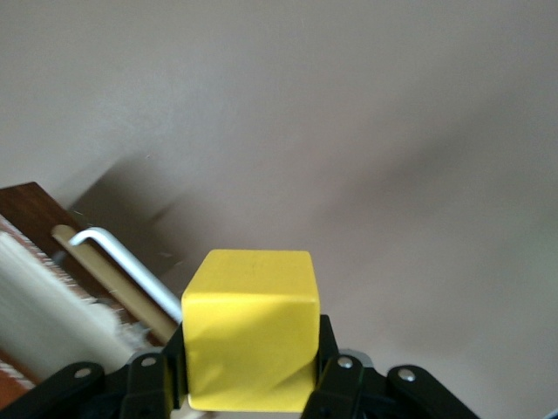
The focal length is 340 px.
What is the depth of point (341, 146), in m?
0.476
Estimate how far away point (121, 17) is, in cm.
43.6
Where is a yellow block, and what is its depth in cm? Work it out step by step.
Pixel: (250, 301)
Opposite edges: (183, 329), (319, 331)
Span in the image = sqrt((319 - 183)^2 + (331 - 329)^2) = 136 px
Physical span: about 4.8 cm
Depth = focal length * physical span / span in the image = 340 * 4.8 / 136 = 12.0 cm
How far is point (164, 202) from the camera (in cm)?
50.0
